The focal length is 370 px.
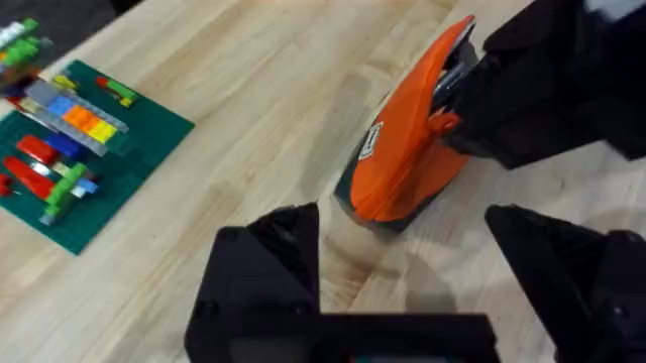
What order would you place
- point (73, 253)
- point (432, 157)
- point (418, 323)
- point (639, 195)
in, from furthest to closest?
point (639, 195)
point (73, 253)
point (432, 157)
point (418, 323)

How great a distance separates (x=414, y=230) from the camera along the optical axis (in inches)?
13.89

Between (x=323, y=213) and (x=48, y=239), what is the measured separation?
9.56 inches

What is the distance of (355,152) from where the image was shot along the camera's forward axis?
37.8cm

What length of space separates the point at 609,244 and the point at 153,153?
35.7 centimetres

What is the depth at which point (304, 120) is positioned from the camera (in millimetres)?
396

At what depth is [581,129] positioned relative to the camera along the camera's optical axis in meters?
0.164

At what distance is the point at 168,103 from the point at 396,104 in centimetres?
24.0

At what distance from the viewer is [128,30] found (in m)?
0.432

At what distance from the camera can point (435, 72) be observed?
29.8 centimetres

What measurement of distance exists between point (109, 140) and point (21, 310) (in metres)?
0.154

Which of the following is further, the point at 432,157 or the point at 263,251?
the point at 432,157

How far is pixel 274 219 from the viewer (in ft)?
0.463

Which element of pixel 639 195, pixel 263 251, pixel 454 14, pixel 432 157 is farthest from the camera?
pixel 454 14

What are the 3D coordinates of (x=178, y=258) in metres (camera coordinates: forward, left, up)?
(0.323, 0.125, -0.064)

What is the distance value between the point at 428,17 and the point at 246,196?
0.338 meters

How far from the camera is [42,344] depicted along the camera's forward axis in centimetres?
28.6

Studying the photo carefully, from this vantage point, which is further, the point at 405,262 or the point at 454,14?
the point at 454,14

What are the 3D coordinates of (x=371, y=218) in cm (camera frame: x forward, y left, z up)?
(31.5, -4.4, -2.8)

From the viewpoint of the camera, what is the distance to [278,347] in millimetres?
87

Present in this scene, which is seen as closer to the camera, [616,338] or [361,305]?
[616,338]

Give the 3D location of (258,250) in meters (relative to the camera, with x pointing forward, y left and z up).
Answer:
(0.119, 0.020, -0.021)

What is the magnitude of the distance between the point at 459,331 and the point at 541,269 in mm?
82
